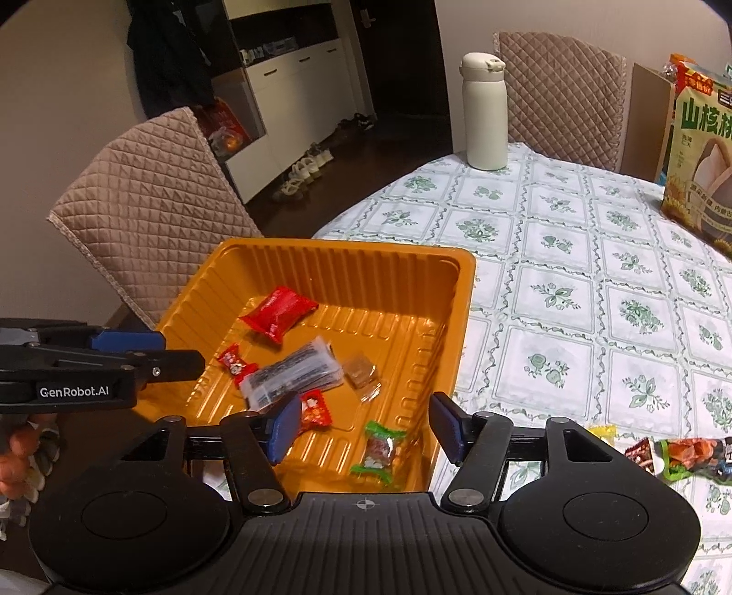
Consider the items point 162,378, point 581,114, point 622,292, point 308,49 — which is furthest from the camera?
point 308,49

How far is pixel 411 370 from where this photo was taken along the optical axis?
0.284 m

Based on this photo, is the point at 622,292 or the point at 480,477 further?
the point at 622,292

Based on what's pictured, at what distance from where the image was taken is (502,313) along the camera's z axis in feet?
0.994

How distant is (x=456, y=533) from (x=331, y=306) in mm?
308

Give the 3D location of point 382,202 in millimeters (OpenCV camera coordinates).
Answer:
(23, -159, 463)

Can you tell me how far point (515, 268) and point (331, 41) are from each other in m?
2.836

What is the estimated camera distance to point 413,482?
6.65 inches

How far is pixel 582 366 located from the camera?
0.250 m

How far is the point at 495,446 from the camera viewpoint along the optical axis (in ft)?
0.250

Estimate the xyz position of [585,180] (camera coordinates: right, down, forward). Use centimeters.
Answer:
(34.8, -21.5, 42.8)

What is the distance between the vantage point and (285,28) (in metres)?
1.790

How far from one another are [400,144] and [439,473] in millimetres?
2577

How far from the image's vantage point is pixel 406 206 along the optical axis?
1.460ft

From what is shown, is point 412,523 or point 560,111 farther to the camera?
point 560,111

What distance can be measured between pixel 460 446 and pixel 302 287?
27.9 cm

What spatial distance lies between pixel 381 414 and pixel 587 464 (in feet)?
0.694

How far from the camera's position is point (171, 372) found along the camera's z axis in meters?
0.177

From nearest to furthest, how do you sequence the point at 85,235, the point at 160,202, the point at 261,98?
the point at 85,235 → the point at 160,202 → the point at 261,98

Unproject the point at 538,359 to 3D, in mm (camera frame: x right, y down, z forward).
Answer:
(148, 37, 265)

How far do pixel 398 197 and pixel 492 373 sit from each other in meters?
0.298

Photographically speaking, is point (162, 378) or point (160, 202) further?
point (160, 202)

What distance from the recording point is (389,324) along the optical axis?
0.320 m
